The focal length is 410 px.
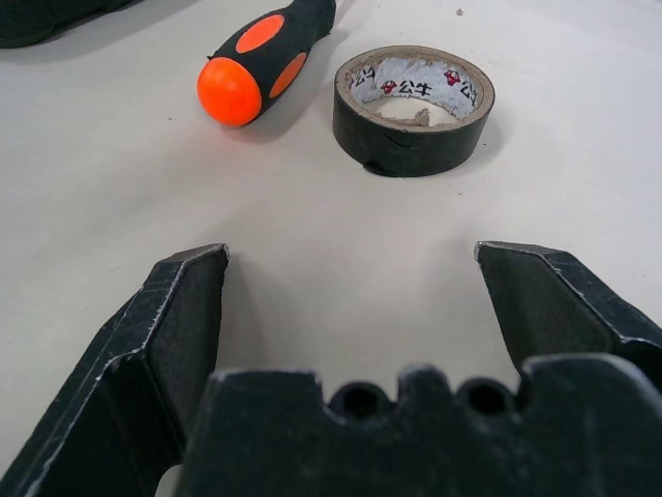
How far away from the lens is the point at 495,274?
0.093 metres

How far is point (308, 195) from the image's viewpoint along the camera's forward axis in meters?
0.128

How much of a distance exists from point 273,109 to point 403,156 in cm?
5.6

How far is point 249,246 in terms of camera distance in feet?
0.371

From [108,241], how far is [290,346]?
0.191 feet

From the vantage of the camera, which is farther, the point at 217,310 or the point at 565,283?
the point at 217,310

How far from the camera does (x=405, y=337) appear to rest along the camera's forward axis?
9.9 centimetres

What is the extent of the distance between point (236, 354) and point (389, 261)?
4.7 centimetres

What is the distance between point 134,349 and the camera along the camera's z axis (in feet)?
0.189

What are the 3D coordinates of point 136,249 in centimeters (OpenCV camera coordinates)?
(-5.1, 0.1, 11.0)

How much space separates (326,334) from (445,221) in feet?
0.171

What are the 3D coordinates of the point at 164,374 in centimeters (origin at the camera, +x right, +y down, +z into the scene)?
(-2.4, 1.9, 6.2)

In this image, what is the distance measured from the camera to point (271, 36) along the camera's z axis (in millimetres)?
138

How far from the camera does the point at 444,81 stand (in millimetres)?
147

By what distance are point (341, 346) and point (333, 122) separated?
3.23 inches

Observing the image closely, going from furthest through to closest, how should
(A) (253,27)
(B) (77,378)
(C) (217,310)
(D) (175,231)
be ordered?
(A) (253,27), (D) (175,231), (C) (217,310), (B) (77,378)

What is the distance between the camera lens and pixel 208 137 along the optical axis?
0.142 meters

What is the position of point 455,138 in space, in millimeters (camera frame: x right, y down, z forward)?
(40, -32, 124)

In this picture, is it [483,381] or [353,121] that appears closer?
[483,381]

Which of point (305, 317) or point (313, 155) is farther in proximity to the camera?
point (313, 155)

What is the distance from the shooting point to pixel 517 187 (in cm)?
13.4

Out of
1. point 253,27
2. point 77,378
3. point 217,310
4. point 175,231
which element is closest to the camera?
point 77,378

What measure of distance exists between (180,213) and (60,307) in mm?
39
